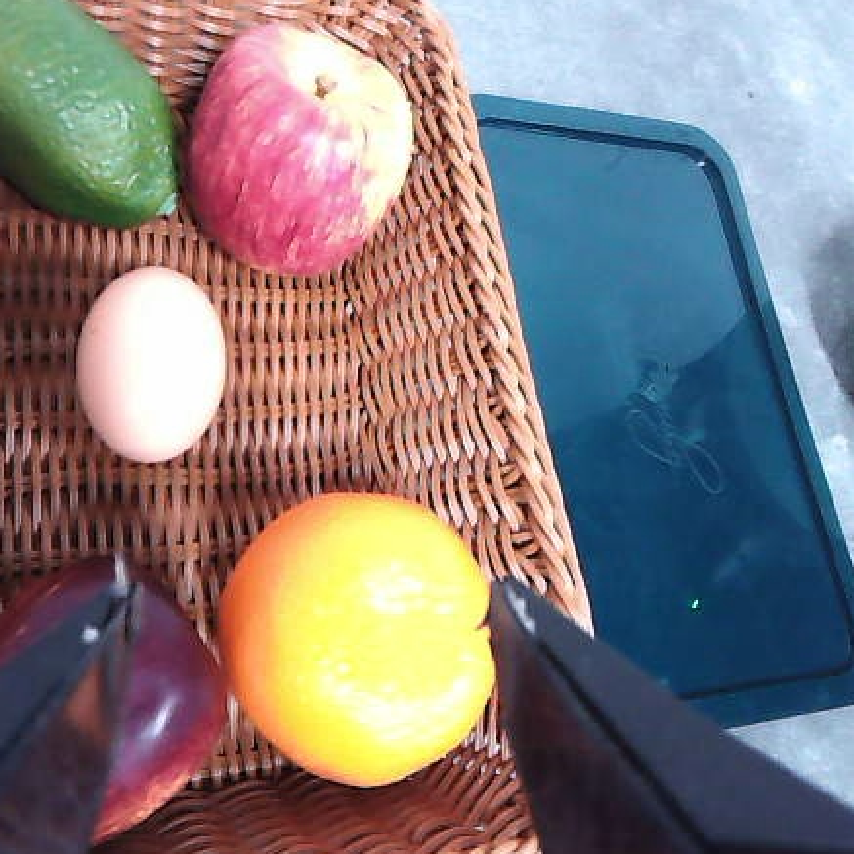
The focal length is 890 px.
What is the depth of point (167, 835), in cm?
23.4
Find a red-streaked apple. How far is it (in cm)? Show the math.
Pixel: (299, 151)
Edge pixels: (253, 265), (339, 42)
Size in pixels = √((339 - 253)² + (265 - 42)²) = 239 px
True size ≈ 7.6 cm
Distance from the camera = focal length × true size / size in pixels = 890 × 7.6 / 239 = 28.3 cm
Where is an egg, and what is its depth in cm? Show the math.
Pixel: (151, 354)
Edge pixels: (151, 266), (151, 462)
Size in pixels = 462 - 266 = 196 px
True size ≈ 5.8 cm
Distance from the camera = focal length × true size / size in pixels = 890 × 5.8 / 196 = 26.3 cm
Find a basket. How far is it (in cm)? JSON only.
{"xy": [382, 380], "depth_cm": 31.3}
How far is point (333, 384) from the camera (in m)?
0.317
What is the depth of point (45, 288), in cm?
28.7
